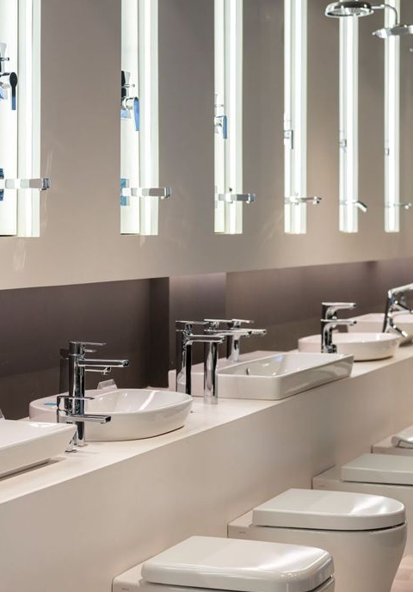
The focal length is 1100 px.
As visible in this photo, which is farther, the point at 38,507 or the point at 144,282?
the point at 144,282

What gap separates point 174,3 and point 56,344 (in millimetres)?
1074

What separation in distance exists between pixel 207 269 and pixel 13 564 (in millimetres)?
1605

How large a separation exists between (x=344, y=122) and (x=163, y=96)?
1750 mm

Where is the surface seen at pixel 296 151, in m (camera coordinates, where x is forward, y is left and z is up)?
(4.27, -0.35, 0.56)

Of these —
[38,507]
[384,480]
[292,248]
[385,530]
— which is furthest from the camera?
[292,248]

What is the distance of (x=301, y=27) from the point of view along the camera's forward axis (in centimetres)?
421

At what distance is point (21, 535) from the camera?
2079 millimetres

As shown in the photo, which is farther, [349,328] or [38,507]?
[349,328]

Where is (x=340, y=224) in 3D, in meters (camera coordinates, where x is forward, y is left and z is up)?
(4.73, -0.58, 0.31)

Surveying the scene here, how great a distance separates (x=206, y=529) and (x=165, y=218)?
37.6 inches

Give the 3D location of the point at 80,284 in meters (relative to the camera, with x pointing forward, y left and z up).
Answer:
(3.07, 0.35, 0.03)

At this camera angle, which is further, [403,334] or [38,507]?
[403,334]

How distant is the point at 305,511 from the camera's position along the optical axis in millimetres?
2809

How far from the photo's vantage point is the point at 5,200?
2634 mm

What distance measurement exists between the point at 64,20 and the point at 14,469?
116 centimetres

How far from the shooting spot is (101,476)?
232 cm

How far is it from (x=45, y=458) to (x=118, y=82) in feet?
3.79

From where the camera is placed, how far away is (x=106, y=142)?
9.65 feet

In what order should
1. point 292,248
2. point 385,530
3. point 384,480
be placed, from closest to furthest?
1. point 385,530
2. point 384,480
3. point 292,248

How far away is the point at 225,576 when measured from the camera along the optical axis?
88.9 inches

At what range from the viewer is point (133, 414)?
2.54 m

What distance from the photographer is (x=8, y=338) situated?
2.81 meters
